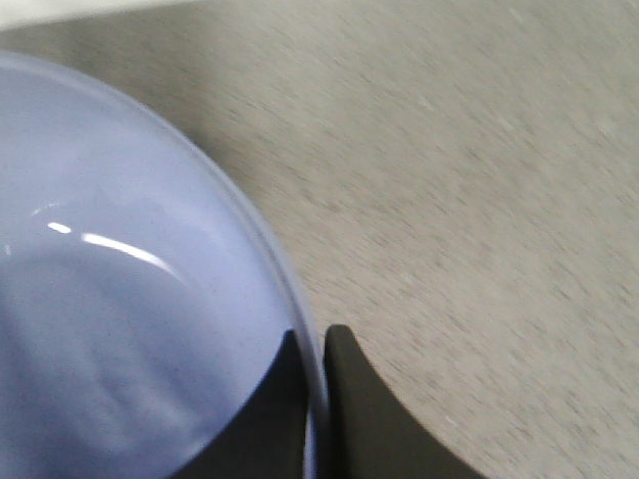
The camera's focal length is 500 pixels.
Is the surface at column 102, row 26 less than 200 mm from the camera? No.
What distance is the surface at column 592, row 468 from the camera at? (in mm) Approx. 284 mm.
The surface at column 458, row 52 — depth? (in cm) Approx. 34.4 cm.
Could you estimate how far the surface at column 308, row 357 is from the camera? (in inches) Approx. 3.9 in.
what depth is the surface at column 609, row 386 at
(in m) Approx. 0.290 m.
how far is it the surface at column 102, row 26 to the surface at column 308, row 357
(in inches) Approx. 14.4 in.
